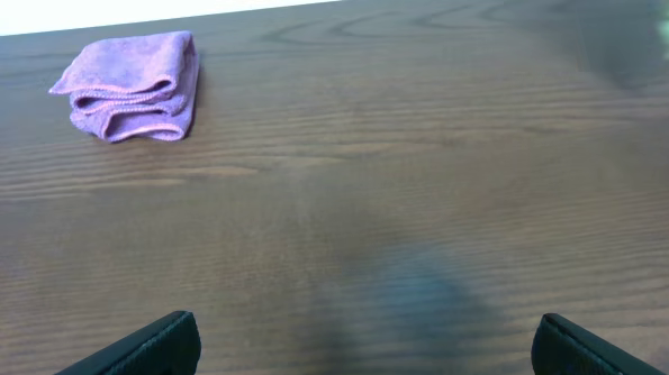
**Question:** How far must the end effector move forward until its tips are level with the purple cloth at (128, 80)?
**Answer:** 27.7 cm

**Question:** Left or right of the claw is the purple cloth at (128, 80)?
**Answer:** left

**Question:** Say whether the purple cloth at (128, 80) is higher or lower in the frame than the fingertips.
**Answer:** higher

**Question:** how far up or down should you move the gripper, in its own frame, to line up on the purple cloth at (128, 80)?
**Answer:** 2.7 cm up

